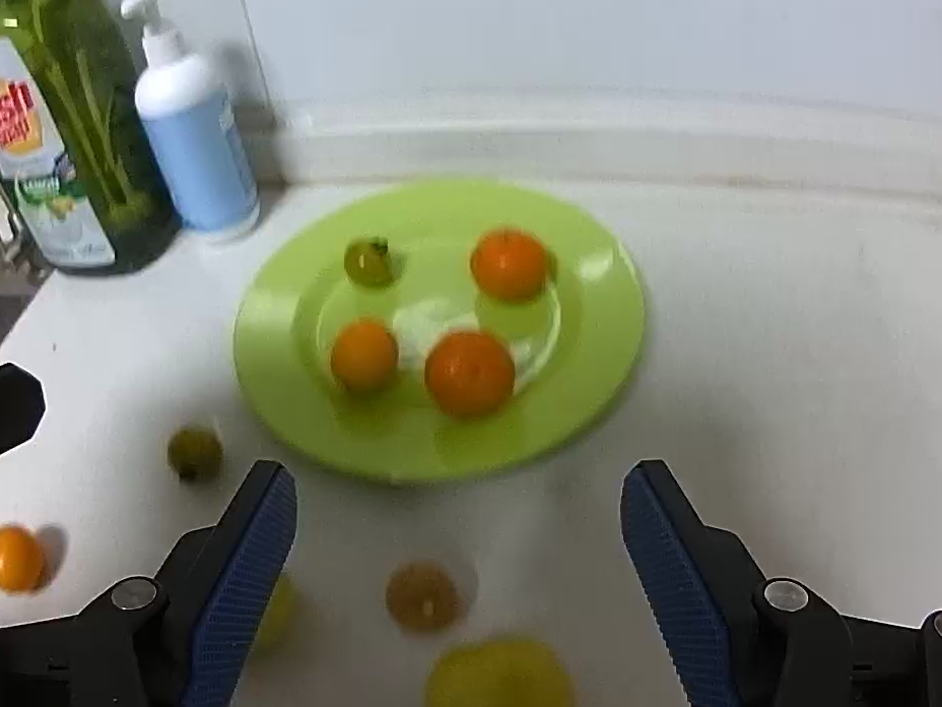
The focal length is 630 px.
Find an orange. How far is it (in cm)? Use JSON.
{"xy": [469, 365], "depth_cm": 27.2}
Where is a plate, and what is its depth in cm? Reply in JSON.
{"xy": [577, 337], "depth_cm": 31.3}
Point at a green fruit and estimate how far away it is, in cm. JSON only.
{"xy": [367, 264], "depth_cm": 35.2}
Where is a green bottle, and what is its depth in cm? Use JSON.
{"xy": [46, 67], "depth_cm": 29.8}
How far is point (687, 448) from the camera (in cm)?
27.2
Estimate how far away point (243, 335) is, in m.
0.33
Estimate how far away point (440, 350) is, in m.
0.28
